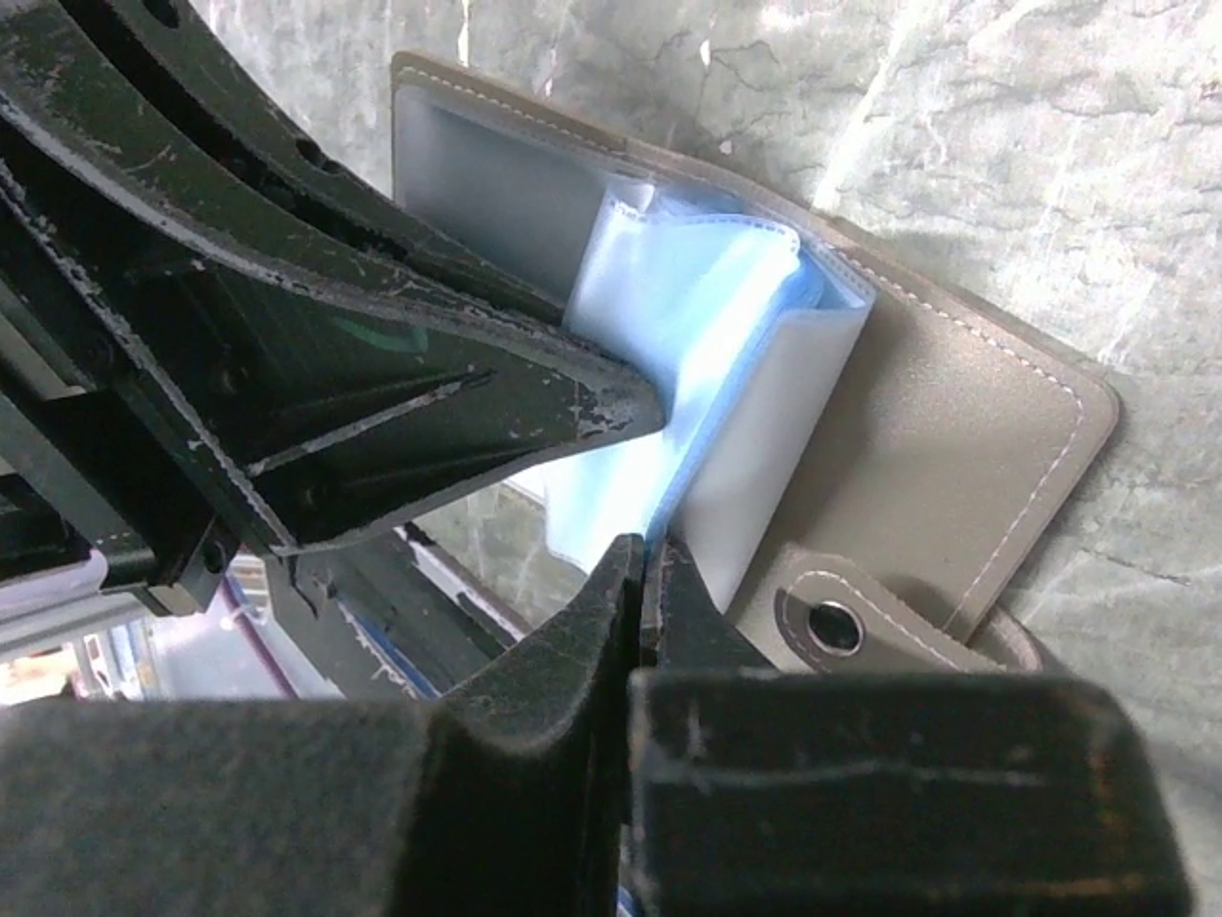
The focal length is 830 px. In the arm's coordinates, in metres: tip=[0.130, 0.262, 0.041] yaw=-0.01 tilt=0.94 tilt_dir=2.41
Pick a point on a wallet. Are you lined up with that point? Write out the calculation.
Wallet: pixel (860, 526)
Spot straight below the gripper: (773, 512)
Offset right in the image ≈ 0.021 m
Offset up in the image ≈ 0.002 m
Image right, in the arm's axes = (cos(yaw), sin(yaw)) = (cos(-0.01), sin(-0.01)) = (1.000, -0.010)
Image up, in the arm's axes = (-sin(yaw), cos(yaw)) = (0.010, 1.000)
Move = offset right · image right + offset up · image up = 0.021 · (1.000, -0.010) + 0.002 · (0.010, 1.000) = (0.021, 0.002) m
Goal = tip + move = (0.130, 0.262) + (0.021, 0.002) = (0.151, 0.264) m
Length of the move = √(0.021² + 0.002²) = 0.021 m
Lined up (within 0.02 m)? 0.021 ≥ 0.02, so no
